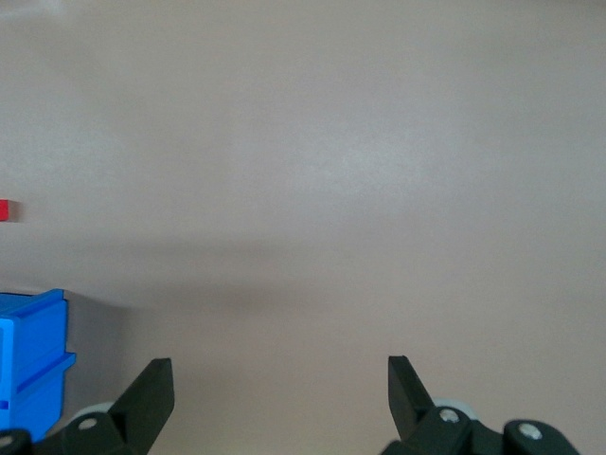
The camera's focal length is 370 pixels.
The distance between the lens and the point at (397, 57) is 60.6 centimeters.
The distance from the camera to the red cube located at (3, 209) is 62.6 centimeters.
Seen from the camera, the point at (366, 411) lies at a depth of 67.0 centimeters.
In this image, the depth of the point at (28, 93) is roughly 61.5 centimeters.
Measured in 3D, the distance from the point at (397, 57) to the red cube located at (3, 209) is 72.0 centimeters.
Taking depth into account, the point at (366, 411) and the point at (312, 287) are 25.4 centimeters apart.
The camera sees the point at (312, 287) at a depth of 64.7 centimeters.
